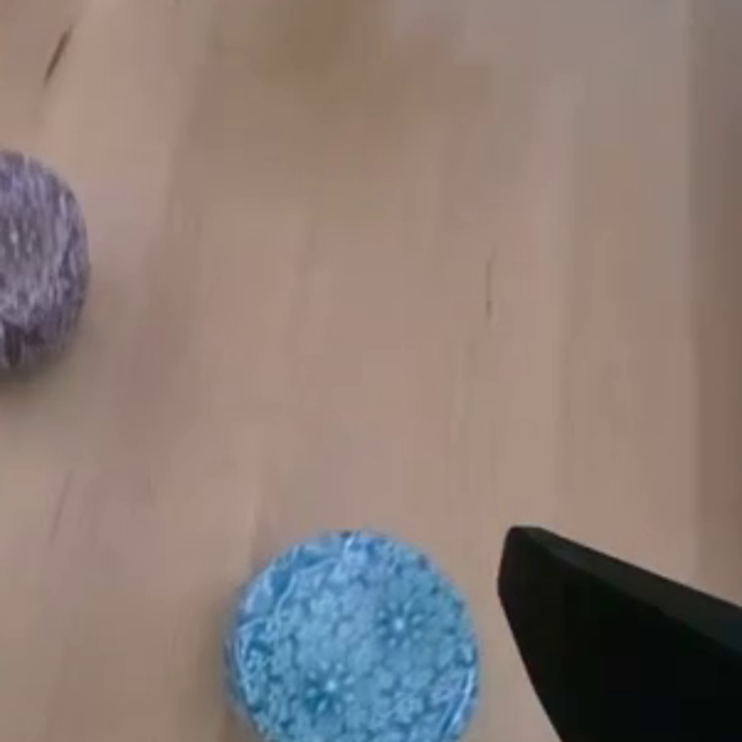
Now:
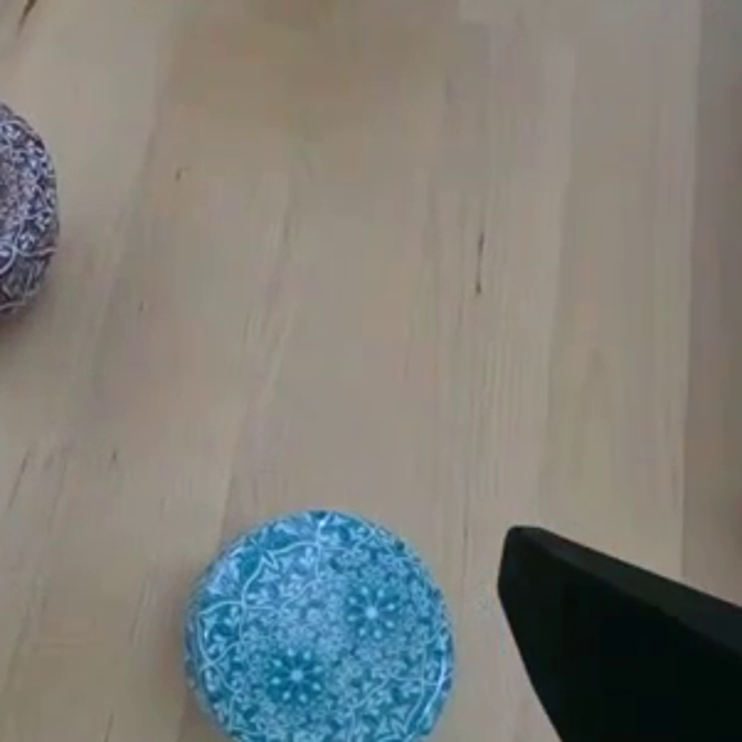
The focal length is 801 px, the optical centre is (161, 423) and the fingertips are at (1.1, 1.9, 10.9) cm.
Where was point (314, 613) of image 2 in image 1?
[345, 627]
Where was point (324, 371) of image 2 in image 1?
[345, 398]
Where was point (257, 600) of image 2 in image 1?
[291, 616]
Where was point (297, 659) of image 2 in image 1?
[330, 671]
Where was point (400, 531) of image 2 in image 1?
[423, 547]
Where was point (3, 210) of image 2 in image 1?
[39, 261]
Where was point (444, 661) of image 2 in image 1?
[471, 670]
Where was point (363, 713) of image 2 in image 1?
[395, 721]
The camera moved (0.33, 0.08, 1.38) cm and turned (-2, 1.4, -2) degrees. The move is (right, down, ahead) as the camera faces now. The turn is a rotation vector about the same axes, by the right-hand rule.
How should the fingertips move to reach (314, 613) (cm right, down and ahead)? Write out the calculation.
Same point in image 1: (345, 627)
Lens distortion: small, but the parallax is too slight for a reliable depth
Estimated depth ≈ 18.3 cm
Right of the camera = (x - centre x) · depth / focal length = (314 - 161) · 18.3 / 801 = 3.5 cm
Down from the camera = (y - centre y) · depth / focal length = (613 - 423) · 18.3 / 801 = 4.3 cm
Offset = (right, down, depth) - fingertips = (3.5, 4.3, 18.3) - (1.1, 1.9, 10.9) = (2.4, 2.4, 7.4) cm
Would the fingertips close on that exact spot? no
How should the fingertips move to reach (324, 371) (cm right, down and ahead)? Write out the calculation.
Same point in image 1: (345, 398)
Lens distortion: small
With the camera's turn undone = (345, 398) rotated by (2, -1.4, 2) degrees = (326, 376)
Parallax in y = 376 - 371 = 5 px, too small to triangulate
Estimated depth ≈ 24.4 cm
Right of the camera = (x - centre x) · depth / focal length = (324 - 161) · 24.4 / 801 = 5.0 cm
Down from the camera = (y - centre y) · depth / focal length = (371 - 423) · 24.4 / 801 = -1.6 cm
Offset = (right, down, depth) - fingertips = (5.0, -1.6, 24.4) - (1.1, 1.9, 10.9) = (3.9, -3.5, 13.5) cm
Would the fingertips close on that exact spot? no
